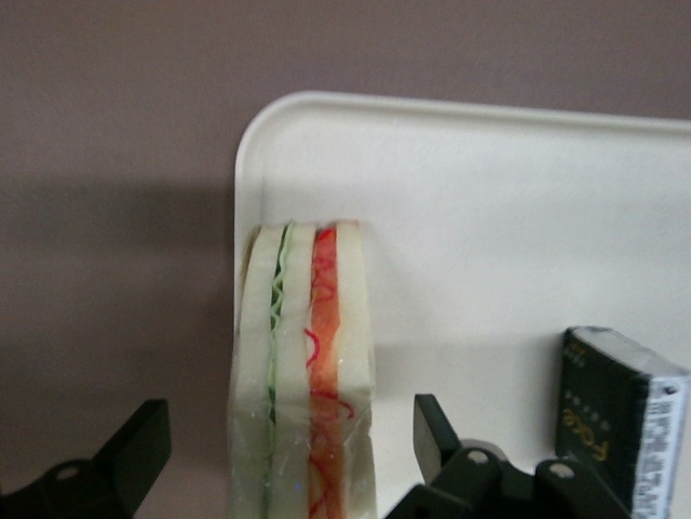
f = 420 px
How much distance separates the camera from the small black box located at x=619, y=406? Tell me briefly. It's 173 millimetres away.
Check whether the distance from the camera to the sandwich located at x=305, y=368 is below 70 millimetres. No
Distance of the sandwich located at x=305, y=368 relative to the small black box located at x=619, y=406? Tell me briefly. My estimate is 135 millimetres.
How far does the camera sit from the cream tray located at x=485, y=216? Tell me briefly. I'd estimate 205 millimetres.
From the camera, how far is point x=80, y=178? Tell me briefly. The camera is 191 millimetres from point x=80, y=178.
From the camera, how far is point x=230, y=80? Tell me briefly. It's roughly 187 millimetres from the lens.
How far from the camera would you say point x=604, y=256 is? Tell me briefly. I'd say 213 millimetres.
